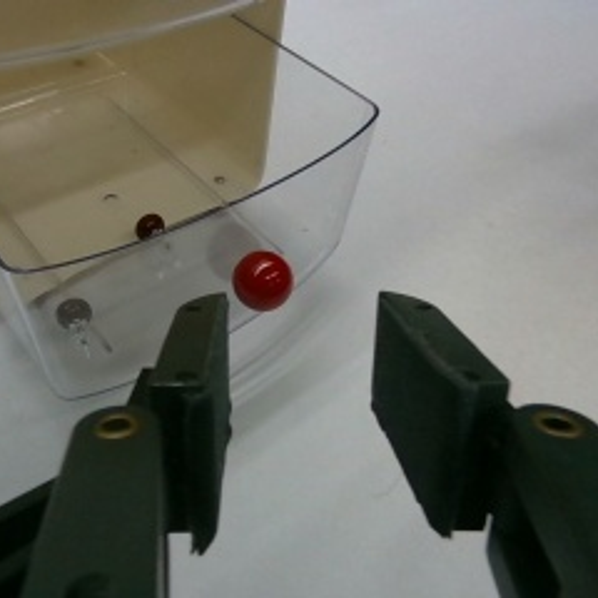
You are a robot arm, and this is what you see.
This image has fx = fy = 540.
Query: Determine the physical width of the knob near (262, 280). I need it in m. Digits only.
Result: 0.017
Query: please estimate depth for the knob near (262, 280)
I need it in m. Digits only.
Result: 0.151
